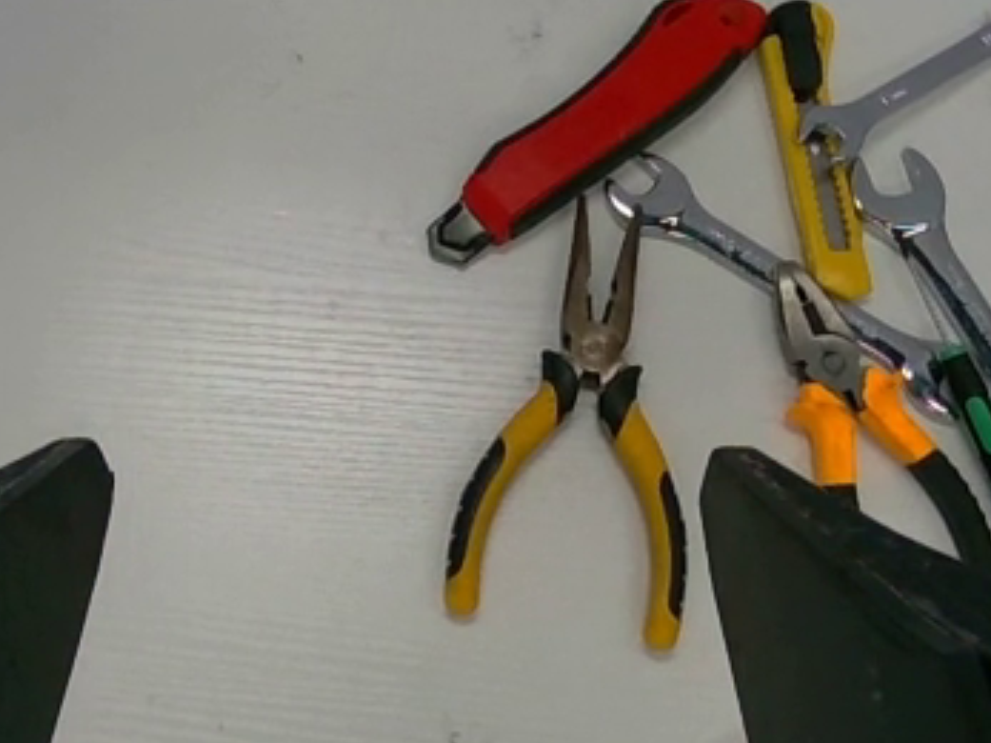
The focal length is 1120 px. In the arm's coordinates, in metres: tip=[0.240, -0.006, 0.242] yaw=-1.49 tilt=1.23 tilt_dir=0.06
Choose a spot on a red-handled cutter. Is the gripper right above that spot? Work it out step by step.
Red-handled cutter: pixel (615, 110)
Spot straight below the gripper: (393, 635)
Gap right in the image ≈ 0.078 m
Gap up in the image ≈ 0.188 m
Image right, in the arm's axes = (cos(yaw), sin(yaw)) = (cos(-1.49), sin(-1.49)) = (0.081, -0.997)
Image up, in the arm's axes = (-sin(yaw), cos(yaw)) = (0.997, 0.081)
Move = gap right × image right + gap up × image up = 0.078 × (0.081, -0.997) + 0.188 × (0.997, 0.081) = (0.194, -0.063) m
Goal = tip + move = (0.240, -0.006) + (0.194, -0.063) = (0.434, -0.069) m
Distance to move = √(0.194² + (-0.063)²) = 0.204 m
Lined up (within 0.02 m)? 0.204 ≥ 0.02, so no
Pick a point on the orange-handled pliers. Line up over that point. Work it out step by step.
Orange-handled pliers: pixel (843, 424)
Spot straight below the gripper: (393, 635)
Gap right in the image ≈ 0.156 m
Gap up in the image ≈ 0.073 m
Image right, in the arm's axes = (cos(yaw), sin(yaw)) = (cos(-1.49), sin(-1.49)) = (0.081, -0.997)
Image up, in the arm's axes = (-sin(yaw), cos(yaw)) = (0.997, 0.081)
Move = gap right × image right + gap up × image up = 0.156 × (0.081, -0.997) + 0.073 × (0.997, 0.081) = (0.085, -0.150) m
Goal = tip + move = (0.240, -0.006) + (0.085, -0.150) = (0.325, -0.156) m
Distance to move = √(0.085² + (-0.150)²) = 0.172 m
Lined up already (within 0.02 m)? 0.172 ≥ 0.02, so no
